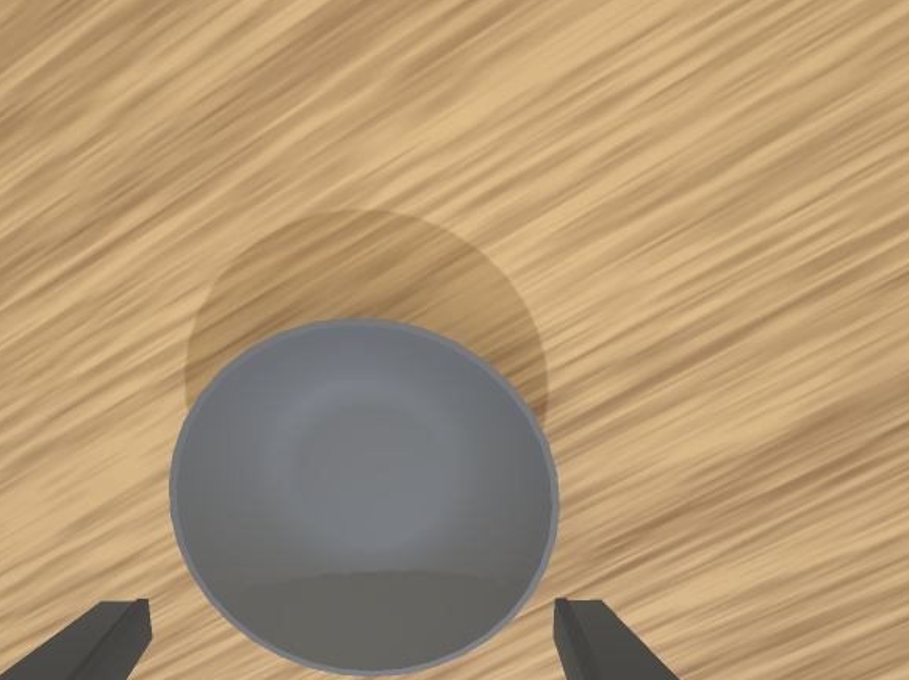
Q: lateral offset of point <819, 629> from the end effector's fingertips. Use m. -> 0.197 right
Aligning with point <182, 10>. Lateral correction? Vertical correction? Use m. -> 0.079 left, then 0.138 up
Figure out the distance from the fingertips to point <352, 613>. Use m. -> 0.196
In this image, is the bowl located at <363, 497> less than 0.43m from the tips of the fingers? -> Yes
